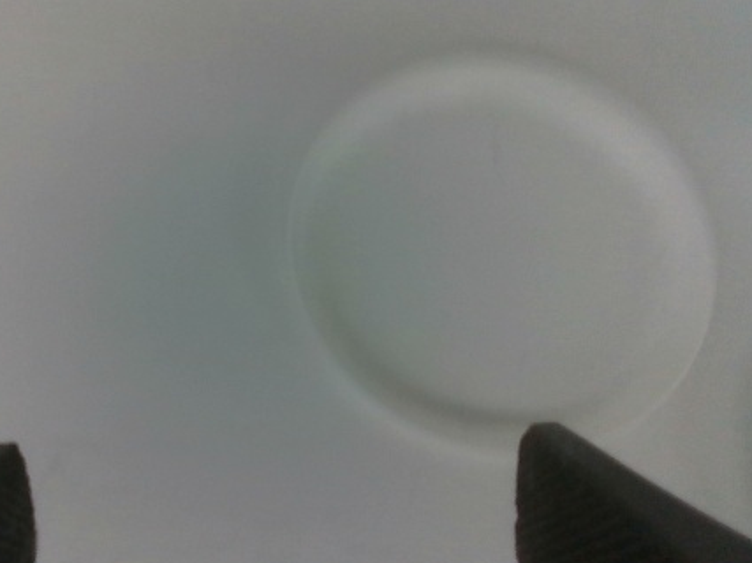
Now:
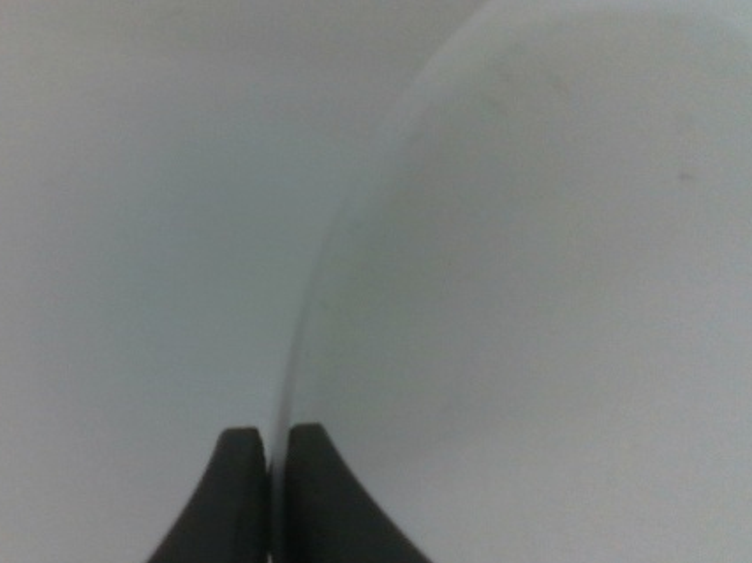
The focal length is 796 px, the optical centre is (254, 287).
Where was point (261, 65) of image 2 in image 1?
[371, 64]
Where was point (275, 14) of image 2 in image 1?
[379, 36]
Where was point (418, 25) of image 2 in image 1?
[468, 38]
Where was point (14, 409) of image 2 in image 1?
[232, 253]
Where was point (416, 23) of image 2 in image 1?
[467, 37]
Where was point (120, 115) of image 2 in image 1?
[289, 94]
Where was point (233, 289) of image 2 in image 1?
[358, 188]
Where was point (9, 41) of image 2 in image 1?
[227, 58]
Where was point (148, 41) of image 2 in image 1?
[305, 54]
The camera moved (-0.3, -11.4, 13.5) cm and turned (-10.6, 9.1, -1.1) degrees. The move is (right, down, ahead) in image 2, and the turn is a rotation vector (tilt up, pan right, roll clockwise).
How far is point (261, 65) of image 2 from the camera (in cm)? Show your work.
Same point in image 1: (371, 64)
Lens distortion: small
Corrected for the turn = (371, 64) rotated by (10.6, -9.1, 1.1) degrees = (253, -101)
Disparity in y = -101 - 65 = -166 px
Pixels from centre = -101 - 287 = -388 px
Depth = (focal length × move down - pixels from centre × move ahead) / disparity = (796 × (-11.4) - (-388) × 13.5) / (-166) = (-9074.4 - (-5238)) / (-166) = -3836.4 / (-166) = 23.1 cm
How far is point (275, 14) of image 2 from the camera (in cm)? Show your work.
Same point in image 1: (379, 36)
Lens distortion: small
Corrected for the turn = (379, 36) rotated by (10.6, -9.1, 1.1) degrees = (263, -132)
Disparity in y = -132 - 14 = -146 px
Pixels from centre = -132 - 287 = -419 px
Depth = (focal length × move down - pixels from centre × move ahead) / disparity = (796 × (-11.4) - (-419) × 13.5) / (-146) = (-9074.4 - (-5656.5)) / (-146) = -3417.9 / (-146) = 23.4 cm
